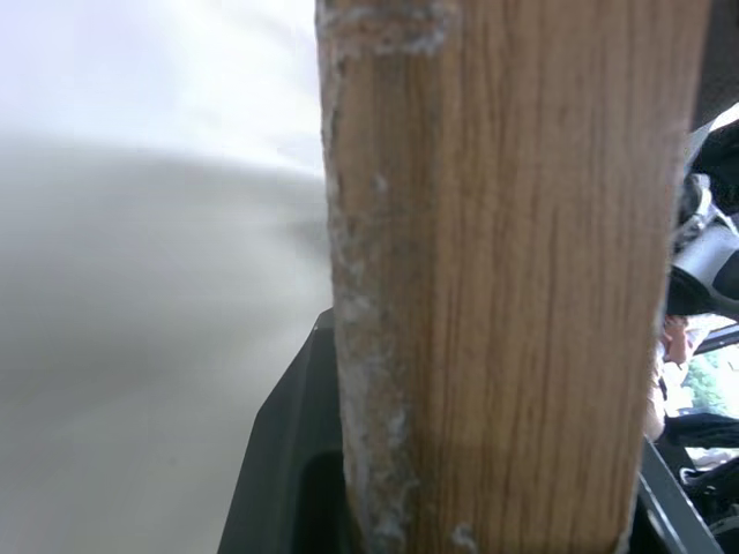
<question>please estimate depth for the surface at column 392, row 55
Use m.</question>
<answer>about 0.044 m</answer>
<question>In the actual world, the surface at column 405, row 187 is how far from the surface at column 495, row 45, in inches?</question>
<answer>about 0.6 in</answer>
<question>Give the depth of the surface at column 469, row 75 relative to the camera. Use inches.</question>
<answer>about 1.7 in</answer>
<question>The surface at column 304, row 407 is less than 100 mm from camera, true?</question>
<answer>yes</answer>
